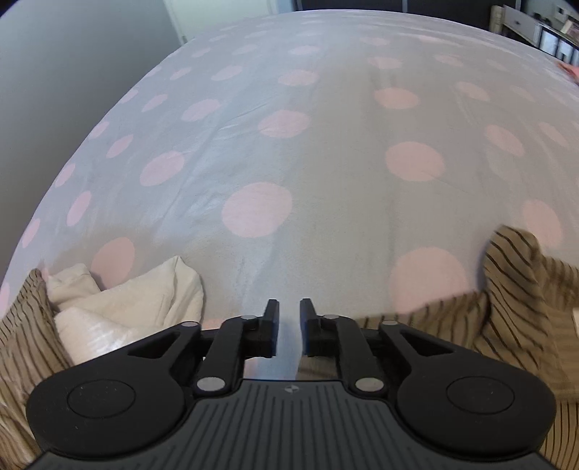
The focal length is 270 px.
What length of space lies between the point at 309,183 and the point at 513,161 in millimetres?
292

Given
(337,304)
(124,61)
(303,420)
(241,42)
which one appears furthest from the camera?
(124,61)

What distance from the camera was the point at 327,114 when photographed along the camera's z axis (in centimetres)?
35.1

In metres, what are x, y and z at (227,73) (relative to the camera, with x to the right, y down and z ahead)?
(-0.142, -0.358, 0.489)

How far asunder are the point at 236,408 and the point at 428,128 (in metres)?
0.38

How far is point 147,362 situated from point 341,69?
523 mm

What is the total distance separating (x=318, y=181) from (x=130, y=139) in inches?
15.04

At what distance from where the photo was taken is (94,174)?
385 mm

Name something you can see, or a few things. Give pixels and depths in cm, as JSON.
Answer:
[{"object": "cream garment", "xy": [126, 307], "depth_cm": 20.4}]

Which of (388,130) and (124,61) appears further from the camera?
(124,61)

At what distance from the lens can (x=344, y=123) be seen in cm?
33.4

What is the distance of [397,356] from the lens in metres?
0.08

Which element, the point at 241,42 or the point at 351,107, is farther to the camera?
the point at 241,42

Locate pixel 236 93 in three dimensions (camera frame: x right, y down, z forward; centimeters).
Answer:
(-10.2, -26.1, 42.5)

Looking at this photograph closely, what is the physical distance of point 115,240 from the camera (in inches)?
11.32

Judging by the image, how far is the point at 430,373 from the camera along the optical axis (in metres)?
0.06

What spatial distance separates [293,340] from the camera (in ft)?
0.65

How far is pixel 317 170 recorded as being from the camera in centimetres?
29.4
